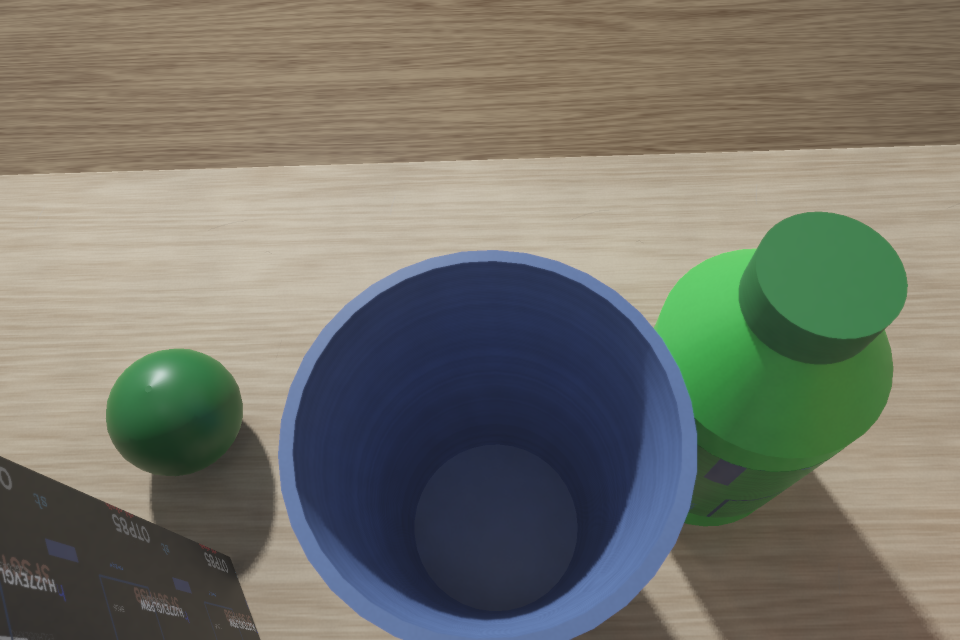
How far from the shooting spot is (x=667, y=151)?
48.10 inches

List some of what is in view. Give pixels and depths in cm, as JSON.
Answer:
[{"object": "cup", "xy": [487, 450], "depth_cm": 25.5}]

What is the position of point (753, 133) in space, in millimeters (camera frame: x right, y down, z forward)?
(461, -315, 1231)

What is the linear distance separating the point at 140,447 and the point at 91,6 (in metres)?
1.522

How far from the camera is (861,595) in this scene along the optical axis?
233 mm

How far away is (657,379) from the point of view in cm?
16.0

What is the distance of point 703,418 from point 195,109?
1.324m

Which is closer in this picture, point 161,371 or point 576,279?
point 576,279

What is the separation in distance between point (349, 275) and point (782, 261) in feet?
0.600

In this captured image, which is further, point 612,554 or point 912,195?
point 912,195

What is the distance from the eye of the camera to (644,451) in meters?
0.173

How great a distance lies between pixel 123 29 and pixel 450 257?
1508mm

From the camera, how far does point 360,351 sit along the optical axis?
0.572 ft

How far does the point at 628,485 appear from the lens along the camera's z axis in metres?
0.185

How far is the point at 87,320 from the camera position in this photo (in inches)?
11.36

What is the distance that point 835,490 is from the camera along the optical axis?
0.248 meters

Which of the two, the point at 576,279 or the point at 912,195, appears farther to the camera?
the point at 912,195

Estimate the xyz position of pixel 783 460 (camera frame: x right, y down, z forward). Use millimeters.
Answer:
(71, 33, 172)
